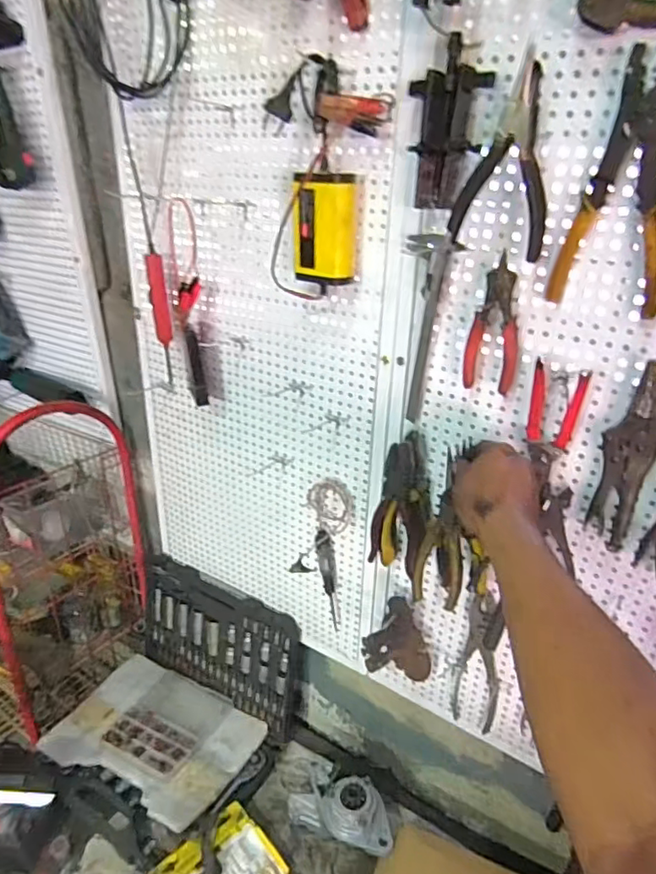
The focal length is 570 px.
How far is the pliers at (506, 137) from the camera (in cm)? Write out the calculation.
Edges: (529, 49), (534, 262)
Physical span parallel to the image plane ≈ 19.7 cm
Span in pixels = √((534 - 529)² + (262 - 49)²) = 213 px
Depth = focal length × physical span / span in pixels = 570 × 19.7 / 213 = 52.7 cm
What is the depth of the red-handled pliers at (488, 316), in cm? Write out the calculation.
Edges: (500, 259), (475, 382)
Physical span parallel to the image plane ≈ 13.6 cm
Span in pixels = √((500 - 475)² + (382 - 259)²) = 126 px
Depth = focal length × physical span / span in pixels = 570 × 13.6 / 126 = 61.5 cm
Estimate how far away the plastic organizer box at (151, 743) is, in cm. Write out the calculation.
Edges: (86, 698), (230, 783)
Physical span parallel to the image plane ≈ 32.9 cm
Span in pixels = √((230 - 86)² + (783 - 698)²) = 167 px
Depth = focal length × physical span / span in pixels = 570 × 32.9 / 167 = 112.3 cm
